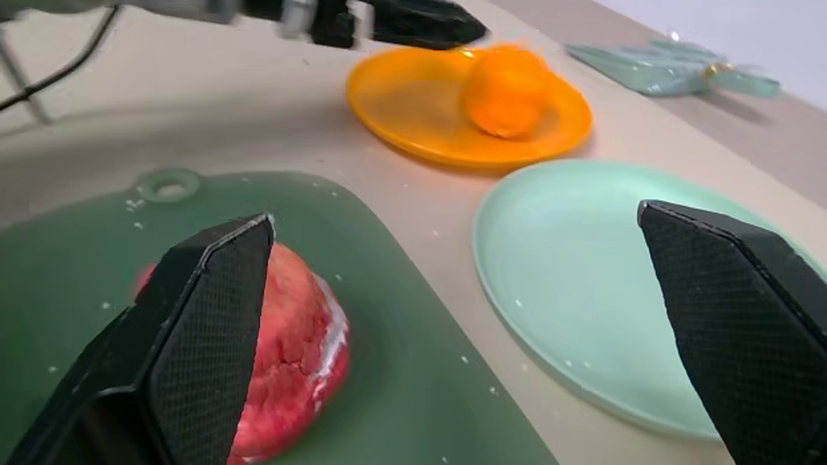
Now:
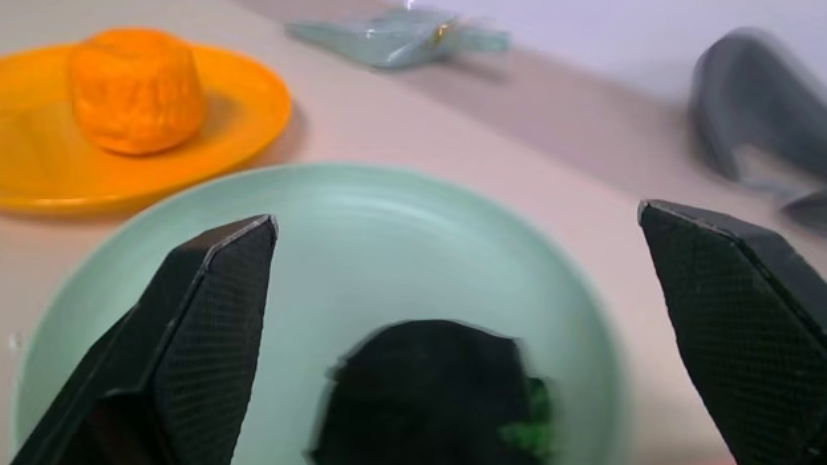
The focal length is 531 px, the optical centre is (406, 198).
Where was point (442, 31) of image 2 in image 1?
[713, 72]
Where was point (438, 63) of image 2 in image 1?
[698, 95]
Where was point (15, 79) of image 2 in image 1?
[399, 69]
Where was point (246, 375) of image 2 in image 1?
on the gripper
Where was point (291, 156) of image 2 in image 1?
[587, 155]
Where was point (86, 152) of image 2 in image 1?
[451, 127]
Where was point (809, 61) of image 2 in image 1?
out of view
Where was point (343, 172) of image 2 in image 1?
[638, 174]
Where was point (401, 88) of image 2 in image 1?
[668, 115]
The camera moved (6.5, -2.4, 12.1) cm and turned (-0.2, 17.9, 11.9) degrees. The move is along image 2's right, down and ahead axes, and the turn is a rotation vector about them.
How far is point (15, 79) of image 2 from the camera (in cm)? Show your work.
In image 1: (399, 69)
Lens distortion: small
Without the rotation = (399, 69) rotated by (0.2, -17.9, -11.9) degrees = (199, 81)
Shift in x = 199 - 15 = 184 px
Pixels from centre = 199 - 406 = -207 px
Depth = (focal length * move right - pixels from centre * move ahead) / shift = (531 * 6.5 - (-207) * 12.1) / 184 = (3451.5 - (-2504.7)) / 184 = 5956.2 / 184 = 32.4 cm
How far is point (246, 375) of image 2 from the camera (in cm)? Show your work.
In image 1: it moves with the camera, so can't triangulate
Estimated depth ~ 8.2 cm
